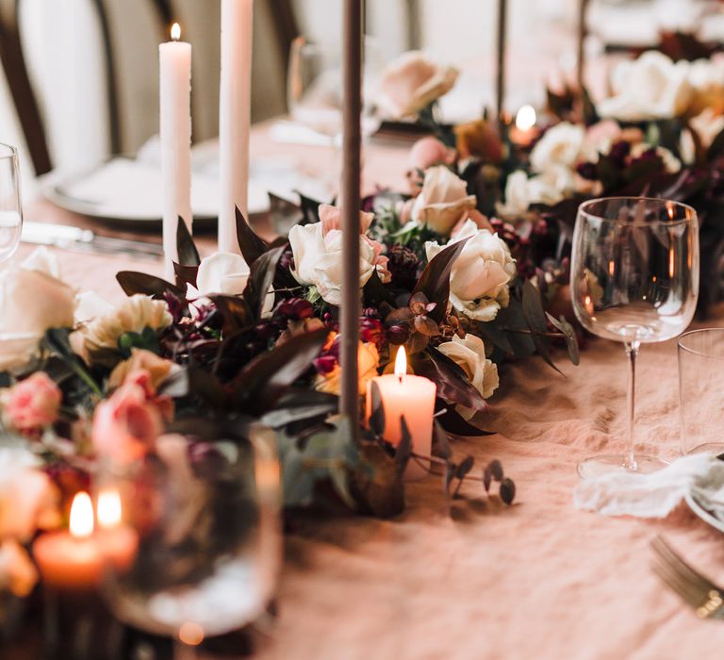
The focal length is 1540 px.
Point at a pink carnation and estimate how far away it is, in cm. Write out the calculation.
Pixel: (33, 404)
Opposite edges: (15, 428), (51, 380)
Size in the image = sqrt((51 - 15)**2 + (428 - 380)**2) = 60 px
Actual size ~ 3.6 cm
Depth = focal length * actual size / size in the image = 1540 * 3.6 / 60 = 92.4 cm
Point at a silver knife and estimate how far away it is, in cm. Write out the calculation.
Pixel: (87, 240)
Opposite edges: (23, 231), (162, 252)
Size in the image = sqrt((162 - 23)**2 + (252 - 231)**2) = 141 px
Actual size ~ 14.1 cm
Depth = focal length * actual size / size in the image = 1540 * 14.1 / 141 = 154.0 cm
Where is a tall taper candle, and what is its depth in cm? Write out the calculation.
Pixel: (175, 140)
Opposite edges: (172, 279), (175, 23)
Size in the image = sqrt((175 - 172)**2 + (279 - 23)**2) = 256 px
Actual size ~ 20.2 cm
Depth = focal length * actual size / size in the image = 1540 * 20.2 / 256 = 121.5 cm
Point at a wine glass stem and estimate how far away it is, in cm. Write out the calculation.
Pixel: (631, 404)
Opposite edges: (629, 469), (633, 341)
Size in the image = sqrt((633 - 629)**2 + (469 - 341)**2) = 128 px
Actual size ~ 9.1 cm
Depth = focal length * actual size / size in the image = 1540 * 9.1 / 128 = 109.5 cm
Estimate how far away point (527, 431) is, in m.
1.177
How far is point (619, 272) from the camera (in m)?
1.070
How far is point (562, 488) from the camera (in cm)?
107.9
